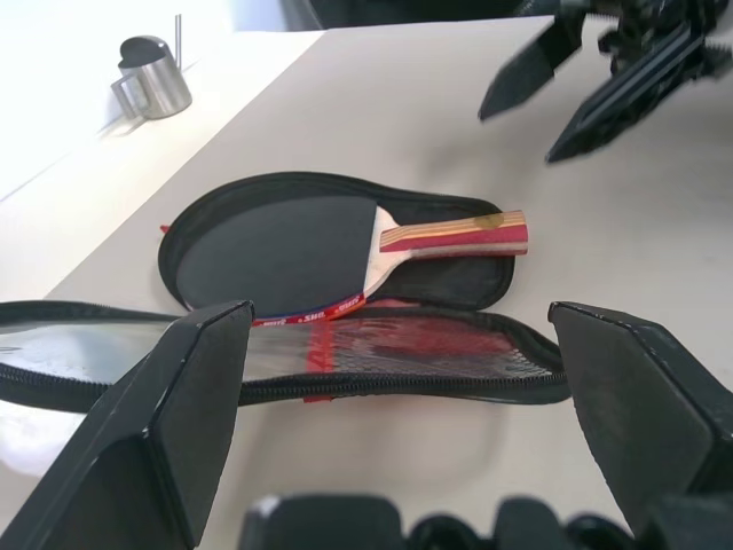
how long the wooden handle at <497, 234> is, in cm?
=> around 9.5 cm
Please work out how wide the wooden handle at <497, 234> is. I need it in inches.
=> around 0.9 in
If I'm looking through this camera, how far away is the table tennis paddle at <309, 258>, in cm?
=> around 32.6 cm
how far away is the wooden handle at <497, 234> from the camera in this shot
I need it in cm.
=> around 28.5 cm
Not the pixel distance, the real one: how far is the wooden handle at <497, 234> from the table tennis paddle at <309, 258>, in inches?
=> around 5.2 in
